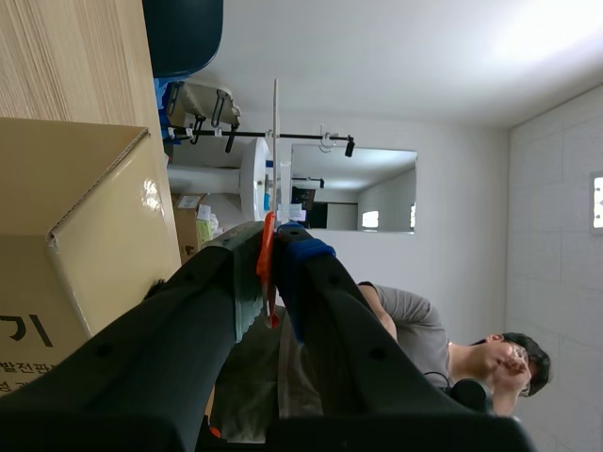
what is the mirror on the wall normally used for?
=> seeing your reflection
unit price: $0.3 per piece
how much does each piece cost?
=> each piece costs $0.3.
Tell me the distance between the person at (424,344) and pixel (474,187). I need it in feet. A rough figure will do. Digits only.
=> 6
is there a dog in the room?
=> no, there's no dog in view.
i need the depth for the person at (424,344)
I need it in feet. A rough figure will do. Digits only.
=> 3
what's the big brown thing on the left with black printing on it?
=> it's a cardboard box.
